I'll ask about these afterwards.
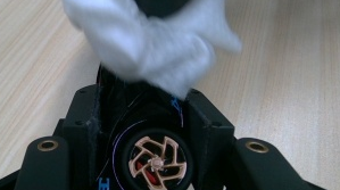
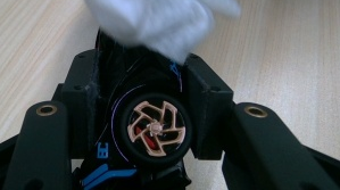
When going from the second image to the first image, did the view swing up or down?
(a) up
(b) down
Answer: a
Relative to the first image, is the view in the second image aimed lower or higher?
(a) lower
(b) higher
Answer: a
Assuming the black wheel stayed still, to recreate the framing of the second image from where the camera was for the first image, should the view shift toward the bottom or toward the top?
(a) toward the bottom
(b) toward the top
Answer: a
